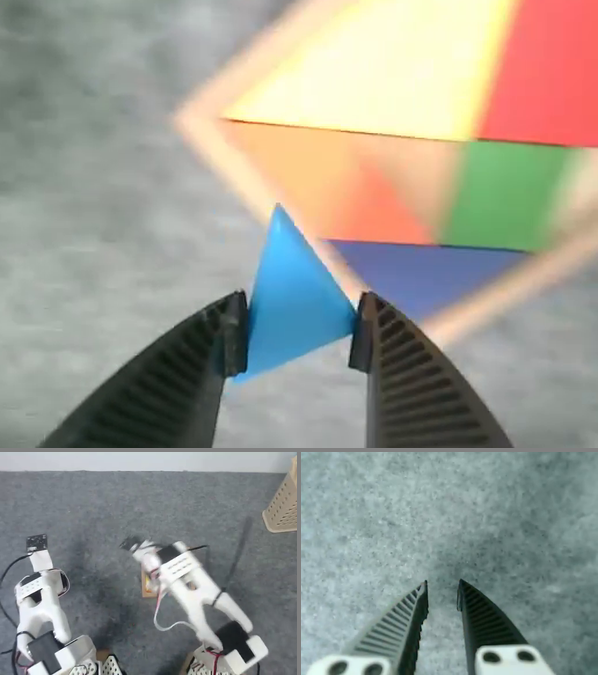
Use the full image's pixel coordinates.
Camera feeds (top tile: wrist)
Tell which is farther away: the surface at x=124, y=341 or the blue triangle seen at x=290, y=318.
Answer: The surface at x=124, y=341.
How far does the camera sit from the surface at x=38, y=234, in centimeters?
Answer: Approximately 18.0 centimeters.
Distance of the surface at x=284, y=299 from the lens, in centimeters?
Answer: Approximately 12.1 centimeters.
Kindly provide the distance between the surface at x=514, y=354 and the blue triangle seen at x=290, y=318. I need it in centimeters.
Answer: Approximately 12.2 centimeters.
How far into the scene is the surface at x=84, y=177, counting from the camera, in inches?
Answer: Approximately 6.8 inches.
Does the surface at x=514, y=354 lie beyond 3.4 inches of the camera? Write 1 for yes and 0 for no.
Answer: 1
